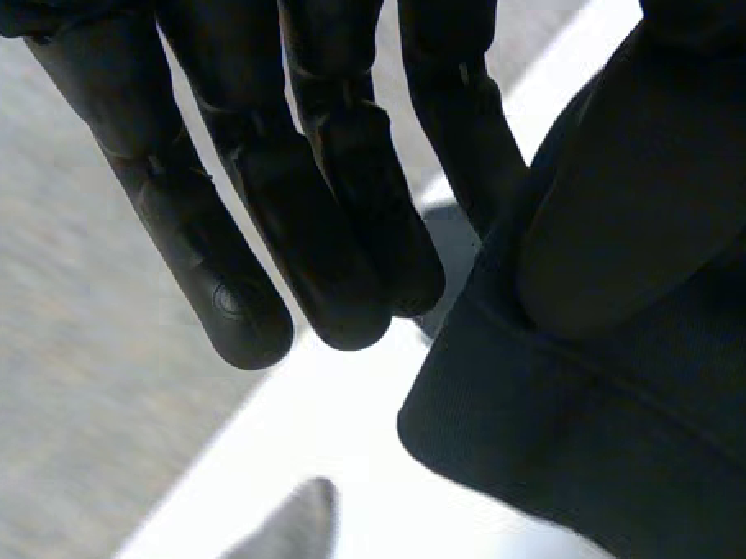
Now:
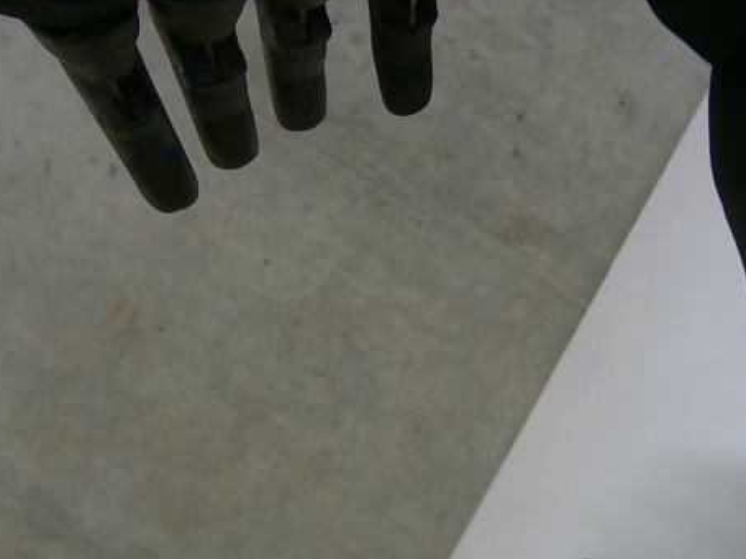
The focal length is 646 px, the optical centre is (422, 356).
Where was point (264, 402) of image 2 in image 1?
[4, 251]
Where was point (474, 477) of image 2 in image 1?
[241, 379]
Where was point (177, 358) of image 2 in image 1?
out of view
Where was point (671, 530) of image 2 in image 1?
[407, 458]
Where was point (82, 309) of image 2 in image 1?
out of view
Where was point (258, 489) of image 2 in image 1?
out of view
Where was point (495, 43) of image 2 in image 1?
out of view
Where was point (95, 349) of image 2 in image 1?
out of view
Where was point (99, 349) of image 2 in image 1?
out of view
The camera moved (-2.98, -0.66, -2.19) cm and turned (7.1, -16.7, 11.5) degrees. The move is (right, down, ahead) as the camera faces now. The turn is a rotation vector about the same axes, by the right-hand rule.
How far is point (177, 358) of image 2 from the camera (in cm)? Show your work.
Match in image 1: out of view, so can't triangulate
Depth ~ 63.8 cm
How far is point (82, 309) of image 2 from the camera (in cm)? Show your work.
Match in image 1: out of view, so can't triangulate
Depth ~ 62.3 cm
